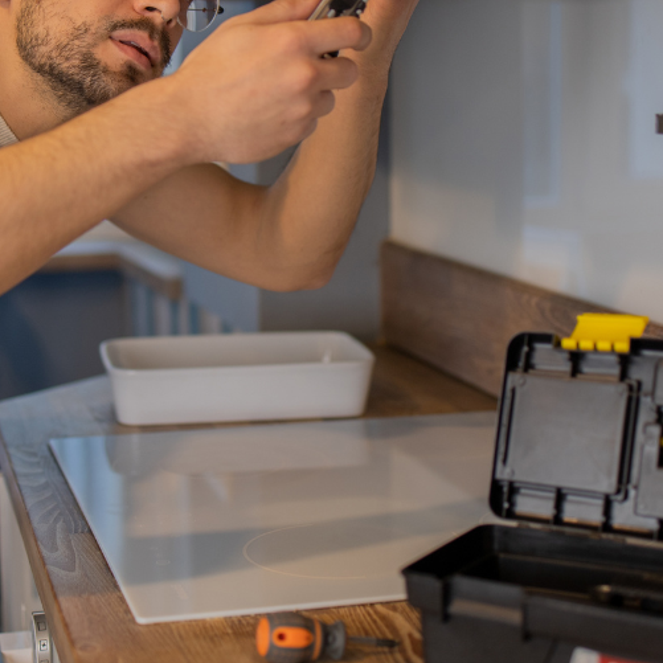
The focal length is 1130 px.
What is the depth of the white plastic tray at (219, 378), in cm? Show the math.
Edge pixels: (110, 382), (372, 371)
Physical span ≈ 35.8 cm
Span in the image = √((372 - 110)² + (382 - 371)²) = 262 px
Depth = focal length · physical span / span in the image = 1130 · 35.8 / 262 = 154.4 cm
